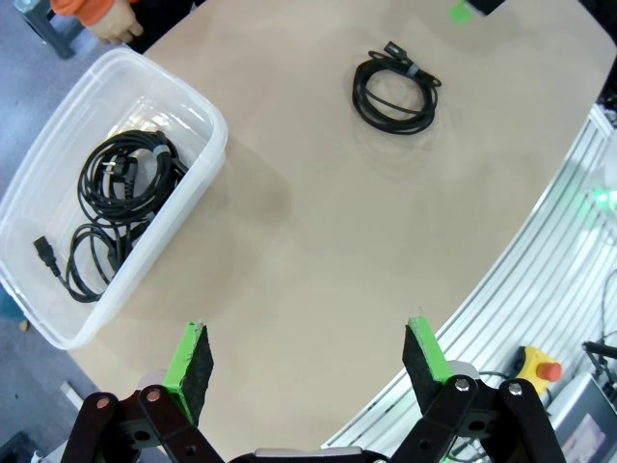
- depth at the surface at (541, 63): 18.4 inches
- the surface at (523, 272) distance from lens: 23.5 inches
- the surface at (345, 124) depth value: 17.9 inches
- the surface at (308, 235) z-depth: 17.5 inches
